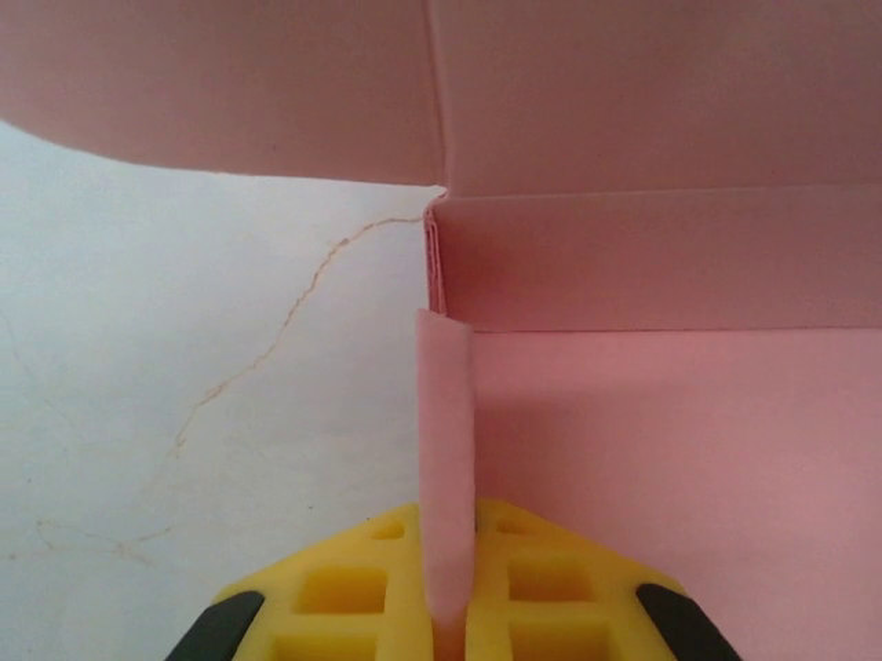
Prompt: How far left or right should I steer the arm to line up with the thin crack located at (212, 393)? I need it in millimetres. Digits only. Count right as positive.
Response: -57

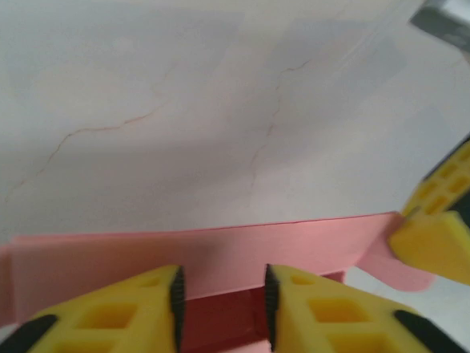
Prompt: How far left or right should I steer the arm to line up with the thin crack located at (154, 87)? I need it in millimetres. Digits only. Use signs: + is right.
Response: -63

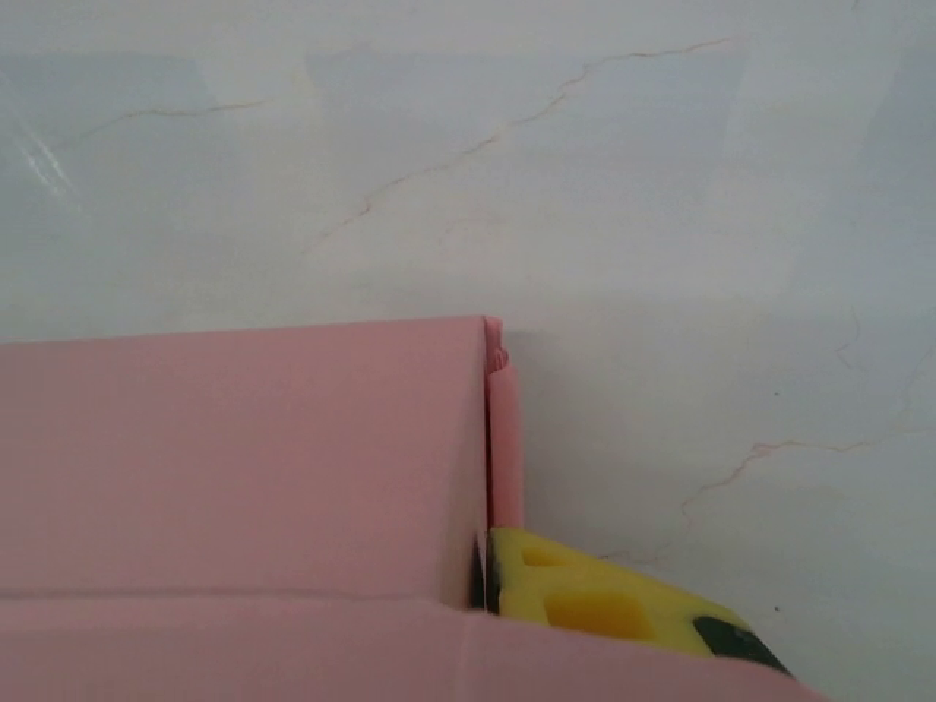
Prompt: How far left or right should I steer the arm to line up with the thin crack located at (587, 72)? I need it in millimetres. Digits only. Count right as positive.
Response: +55

